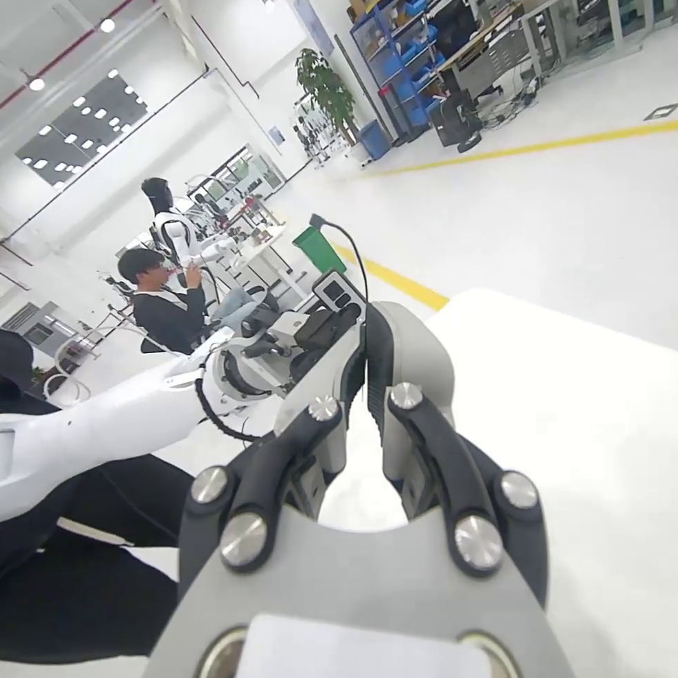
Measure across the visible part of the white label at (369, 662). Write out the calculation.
Actual size ≈ 3.6 cm
Edges: (240, 662), (488, 662)
Size in the image = 488 - 240 = 248 px
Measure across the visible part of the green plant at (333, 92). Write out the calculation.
Actual size ≈ 51.6 cm
Edges: (317, 106), (344, 84)
Size in the image = √((344 - 317)² + (106 - 84)²) = 35 px
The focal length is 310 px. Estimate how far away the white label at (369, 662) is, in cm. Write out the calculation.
Distance from the camera = focal length × actual size / size in the image = 310 × 3.6 / 248 = 4.5 cm
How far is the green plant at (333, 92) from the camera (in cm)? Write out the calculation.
Distance from the camera = focal length × actual size / size in the image = 310 × 51.6 / 35 = 457.0 cm
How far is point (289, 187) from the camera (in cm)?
588.4
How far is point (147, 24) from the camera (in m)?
4.665
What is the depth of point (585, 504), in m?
0.288
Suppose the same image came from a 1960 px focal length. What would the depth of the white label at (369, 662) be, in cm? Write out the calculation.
Distance from the camera = focal length × actual size / size in the image = 1960 × 3.6 / 248 = 28.5 cm
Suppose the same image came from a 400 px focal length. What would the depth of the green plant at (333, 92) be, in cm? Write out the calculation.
Distance from the camera = focal length × actual size / size in the image = 400 × 51.6 / 35 = 589.7 cm
